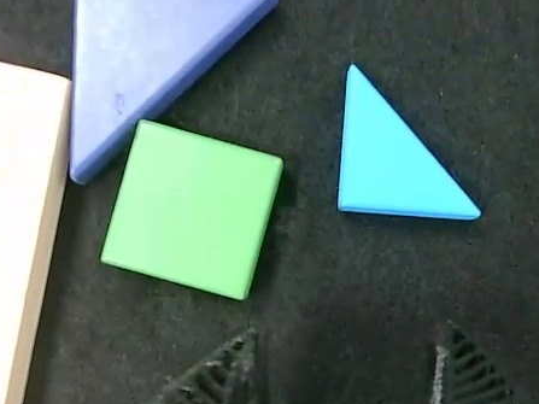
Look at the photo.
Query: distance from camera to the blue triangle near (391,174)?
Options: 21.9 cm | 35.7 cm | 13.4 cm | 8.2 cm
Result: 13.4 cm
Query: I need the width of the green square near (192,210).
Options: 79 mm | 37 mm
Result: 37 mm
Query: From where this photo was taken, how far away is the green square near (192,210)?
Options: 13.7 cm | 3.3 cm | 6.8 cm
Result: 13.7 cm
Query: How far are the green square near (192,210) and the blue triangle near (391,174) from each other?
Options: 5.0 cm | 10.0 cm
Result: 5.0 cm
